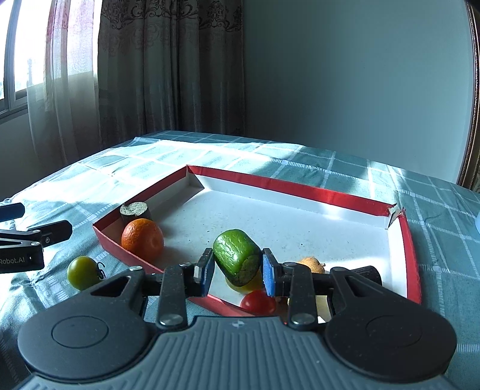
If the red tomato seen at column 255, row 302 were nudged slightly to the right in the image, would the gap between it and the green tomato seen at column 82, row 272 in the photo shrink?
no

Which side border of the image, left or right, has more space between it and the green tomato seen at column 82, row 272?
right

